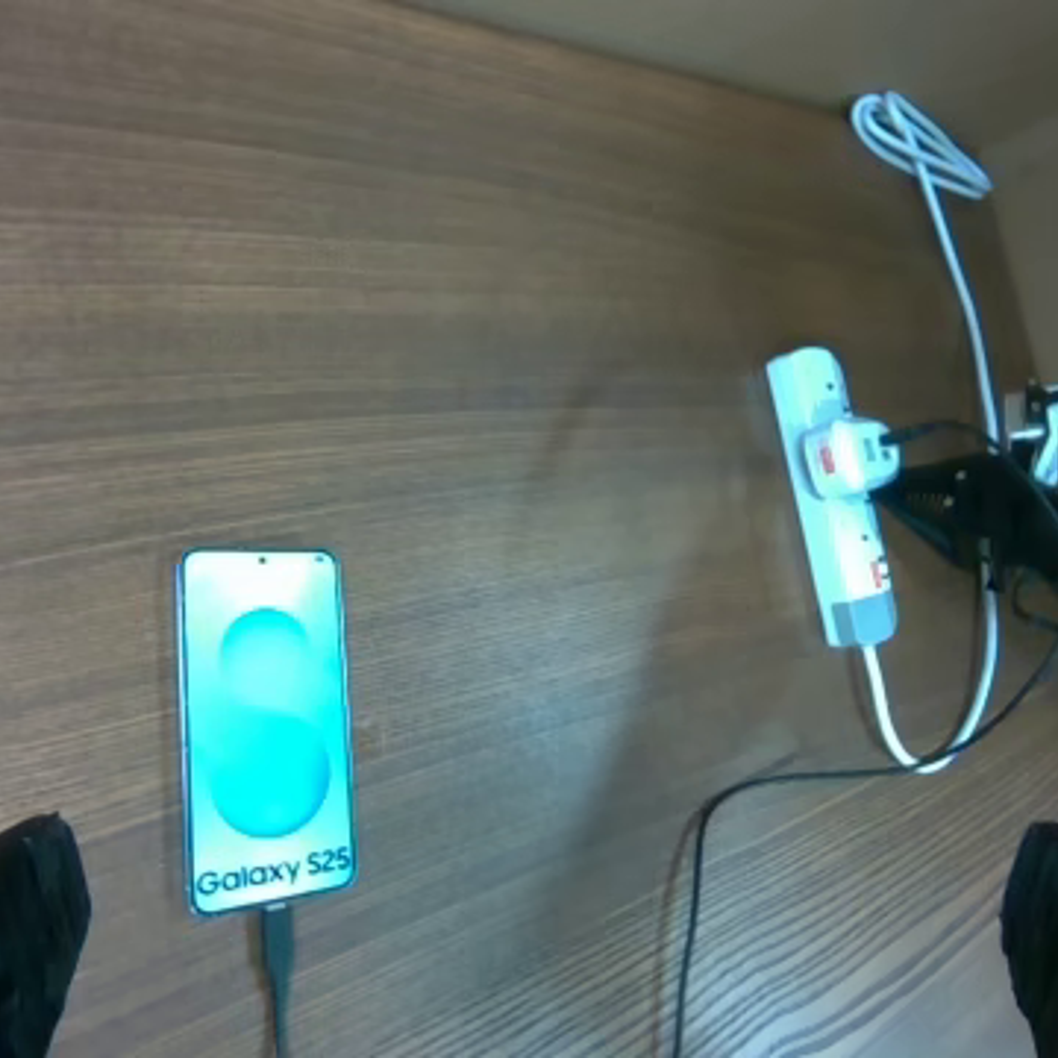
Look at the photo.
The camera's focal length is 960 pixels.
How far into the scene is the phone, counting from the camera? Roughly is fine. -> 39 cm
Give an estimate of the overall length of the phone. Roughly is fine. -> 14 cm
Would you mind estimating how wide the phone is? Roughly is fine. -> 7 cm
